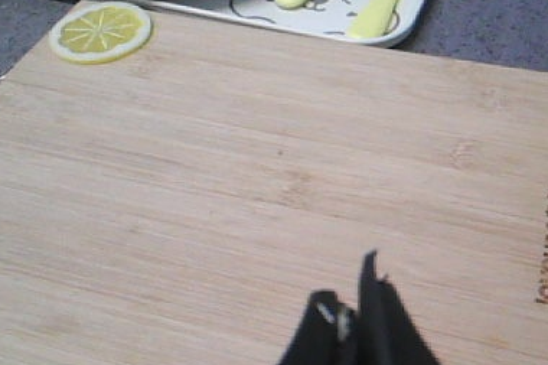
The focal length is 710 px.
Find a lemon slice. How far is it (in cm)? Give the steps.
Position in the image: (101, 33)
Edges: (51, 32), (150, 32)
Size in pixels = 150 - 51 = 99 px
Actual size ≈ 5.9 cm
Distance from the camera = focal length · actual size / size in pixels = 710 · 5.9 / 99 = 42.3 cm
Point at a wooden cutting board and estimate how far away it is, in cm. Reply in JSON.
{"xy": [107, 254], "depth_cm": 31.0}
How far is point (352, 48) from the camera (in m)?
0.412
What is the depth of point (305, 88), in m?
0.387
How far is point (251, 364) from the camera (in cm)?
27.1
